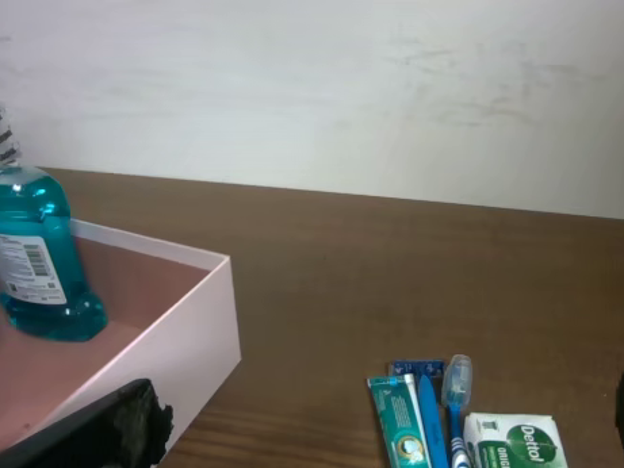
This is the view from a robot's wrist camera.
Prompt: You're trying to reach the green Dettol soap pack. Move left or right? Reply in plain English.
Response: Compared with the jaws, the green Dettol soap pack is off to the right.

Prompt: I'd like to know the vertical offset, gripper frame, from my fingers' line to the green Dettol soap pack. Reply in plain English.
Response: In the end effector frame, the vertical misalignment between the approach axis and the green Dettol soap pack is 13.7 cm down.

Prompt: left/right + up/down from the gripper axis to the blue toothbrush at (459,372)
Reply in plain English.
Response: In gripper coordinates, pointing the fingers straight at the blue toothbrush at (459,372) calls for a shift of 6.2 cm to the right and 13.9 cm down.

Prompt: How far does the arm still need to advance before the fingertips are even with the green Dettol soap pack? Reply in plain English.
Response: The along-axis distance from the fingertips to the green Dettol soap pack works out to 11.0 cm.

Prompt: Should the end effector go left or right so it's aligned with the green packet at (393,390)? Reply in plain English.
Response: The green packet at (393,390) is positioned to the gripper's right.

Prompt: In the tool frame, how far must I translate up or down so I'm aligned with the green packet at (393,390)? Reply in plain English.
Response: The gripper's vertical error to the green packet at (393,390), expressed in its own frame, is 15.0 cm down.

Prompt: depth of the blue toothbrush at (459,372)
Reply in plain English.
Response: By my estimate, the blue toothbrush at (459,372) is 30.6 cm from the camera.

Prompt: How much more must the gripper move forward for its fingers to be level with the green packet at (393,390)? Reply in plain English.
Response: The green packet at (393,390) lies ahead of the gripper tips, along the gripper axis, by 16.3 cm.

